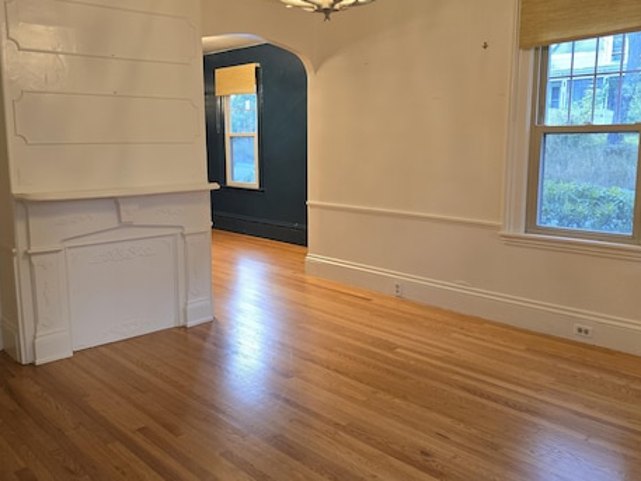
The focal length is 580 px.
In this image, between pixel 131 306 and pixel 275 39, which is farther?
pixel 275 39

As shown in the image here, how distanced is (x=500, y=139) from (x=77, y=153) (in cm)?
312

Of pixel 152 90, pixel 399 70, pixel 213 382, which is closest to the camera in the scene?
pixel 213 382

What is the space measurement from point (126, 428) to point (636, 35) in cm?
390

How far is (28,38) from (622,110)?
3897mm

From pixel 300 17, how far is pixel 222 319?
9.74 feet

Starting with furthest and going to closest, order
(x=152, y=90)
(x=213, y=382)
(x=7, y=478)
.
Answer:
(x=152, y=90), (x=213, y=382), (x=7, y=478)

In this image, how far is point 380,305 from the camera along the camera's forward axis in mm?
5142

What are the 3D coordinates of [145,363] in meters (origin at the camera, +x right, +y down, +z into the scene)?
(-1.16, 0.82, 3.76)

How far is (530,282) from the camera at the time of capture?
4507 millimetres

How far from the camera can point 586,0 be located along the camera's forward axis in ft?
12.8

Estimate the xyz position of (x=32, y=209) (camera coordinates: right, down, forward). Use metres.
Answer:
(-1.86, -0.20, 3.58)

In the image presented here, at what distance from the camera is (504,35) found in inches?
173

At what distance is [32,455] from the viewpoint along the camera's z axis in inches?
105

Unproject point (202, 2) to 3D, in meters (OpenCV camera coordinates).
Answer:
(-0.99, -2.00, 4.71)

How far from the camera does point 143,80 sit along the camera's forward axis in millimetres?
4056

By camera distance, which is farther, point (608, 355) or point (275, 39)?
point (275, 39)

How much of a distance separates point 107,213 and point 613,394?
133 inches

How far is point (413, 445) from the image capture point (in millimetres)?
2845

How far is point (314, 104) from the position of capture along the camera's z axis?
5.84 meters

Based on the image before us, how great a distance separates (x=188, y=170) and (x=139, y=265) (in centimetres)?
83

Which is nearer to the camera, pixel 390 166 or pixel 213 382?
pixel 213 382

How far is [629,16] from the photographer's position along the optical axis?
3.73 m
